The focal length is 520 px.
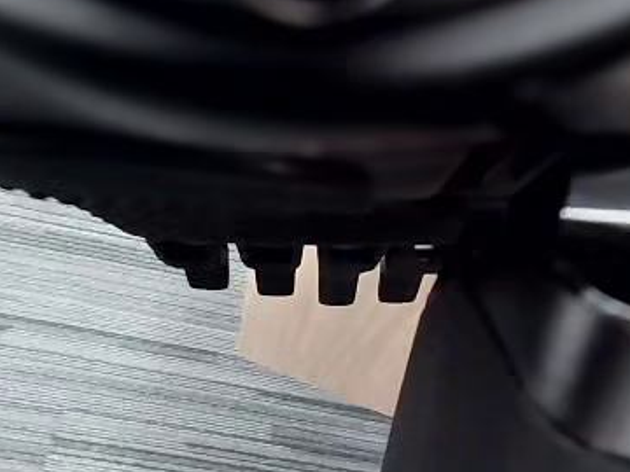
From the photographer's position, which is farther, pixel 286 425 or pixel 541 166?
pixel 286 425

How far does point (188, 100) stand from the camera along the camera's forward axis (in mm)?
49

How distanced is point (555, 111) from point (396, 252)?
0.07 metres

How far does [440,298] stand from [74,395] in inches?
22.63

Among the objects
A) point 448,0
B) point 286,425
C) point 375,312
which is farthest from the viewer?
point 286,425

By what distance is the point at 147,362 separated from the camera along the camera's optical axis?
0.58 metres

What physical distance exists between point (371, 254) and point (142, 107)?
0.06 metres

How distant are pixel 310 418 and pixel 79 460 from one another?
0.25m

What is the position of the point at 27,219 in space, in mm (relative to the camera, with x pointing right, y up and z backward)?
(-363, 19, -667)

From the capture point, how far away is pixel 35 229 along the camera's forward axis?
66.0 cm

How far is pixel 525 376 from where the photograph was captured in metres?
0.05

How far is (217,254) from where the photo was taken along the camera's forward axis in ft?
0.40

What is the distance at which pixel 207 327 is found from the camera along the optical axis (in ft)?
2.04

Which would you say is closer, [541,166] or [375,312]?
[541,166]

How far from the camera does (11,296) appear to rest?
0.60 metres

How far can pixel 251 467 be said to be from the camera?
0.53m

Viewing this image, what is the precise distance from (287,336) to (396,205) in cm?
42.2

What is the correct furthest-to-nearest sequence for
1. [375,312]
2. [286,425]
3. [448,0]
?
[286,425] → [375,312] → [448,0]

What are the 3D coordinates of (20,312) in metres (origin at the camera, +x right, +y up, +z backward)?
(-0.339, -0.088, -0.592)

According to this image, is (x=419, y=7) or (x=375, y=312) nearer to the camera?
(x=419, y=7)

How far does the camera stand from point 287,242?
8.3 cm

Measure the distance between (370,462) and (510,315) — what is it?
56.6 centimetres

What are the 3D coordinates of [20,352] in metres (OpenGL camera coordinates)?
(-0.327, -0.129, -0.564)
